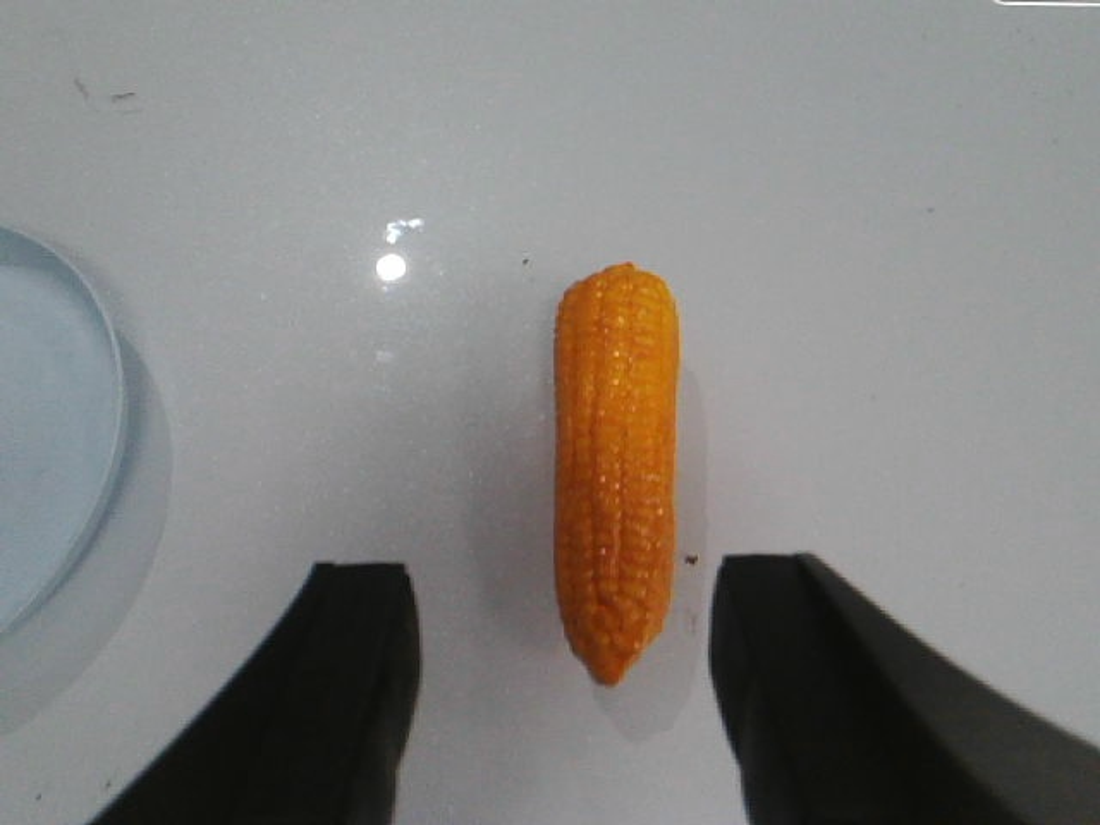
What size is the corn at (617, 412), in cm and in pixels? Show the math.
Actual size ≈ 13.6 cm
Edge pixels: (617, 265), (617, 683)
Size in pixels = 683 - 265 = 418 px
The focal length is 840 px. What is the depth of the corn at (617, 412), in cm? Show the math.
Distance from the camera = focal length · actual size / size in pixels = 840 · 13.6 / 418 = 27.3 cm
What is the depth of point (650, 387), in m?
0.273
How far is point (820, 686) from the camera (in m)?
0.090
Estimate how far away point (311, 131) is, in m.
0.369
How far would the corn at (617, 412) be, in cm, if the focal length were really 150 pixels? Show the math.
Distance from the camera = focal length · actual size / size in pixels = 150 · 13.6 / 418 = 4.9 cm
